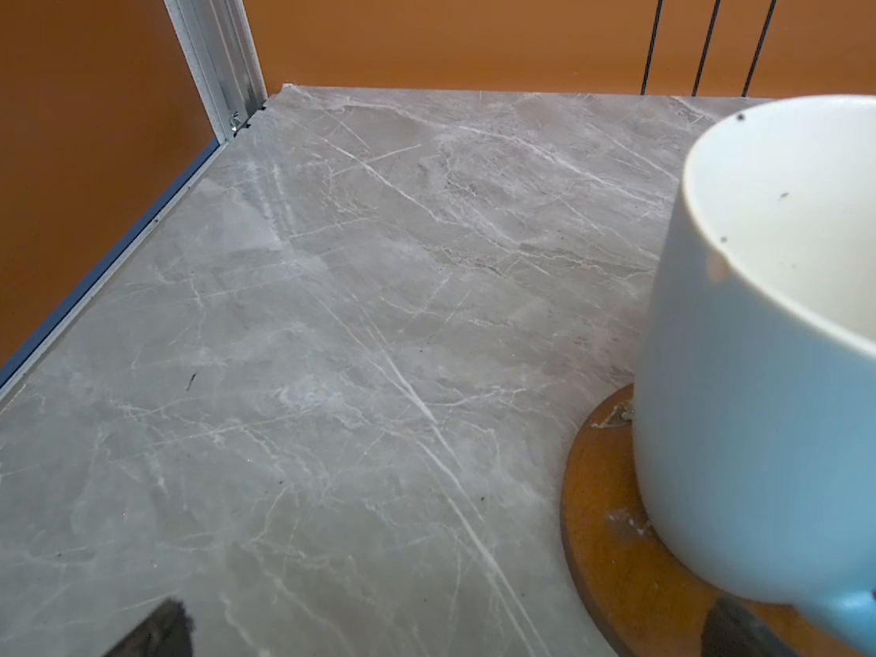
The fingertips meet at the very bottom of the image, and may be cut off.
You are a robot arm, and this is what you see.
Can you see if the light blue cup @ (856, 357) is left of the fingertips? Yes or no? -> no
